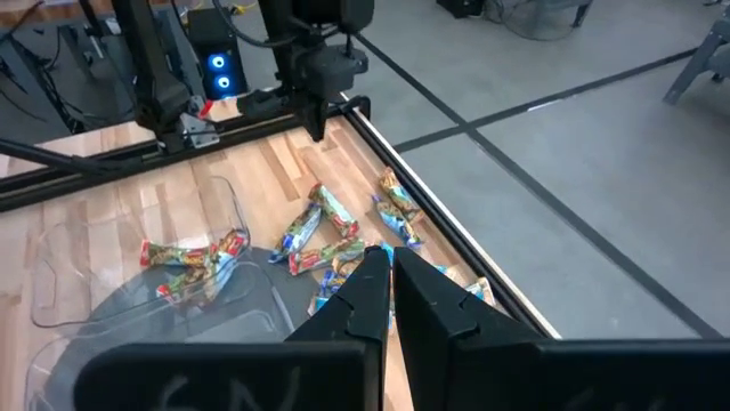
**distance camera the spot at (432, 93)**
100.0 inches

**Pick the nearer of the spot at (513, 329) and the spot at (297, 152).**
the spot at (513, 329)

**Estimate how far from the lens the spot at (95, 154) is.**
28.7 inches

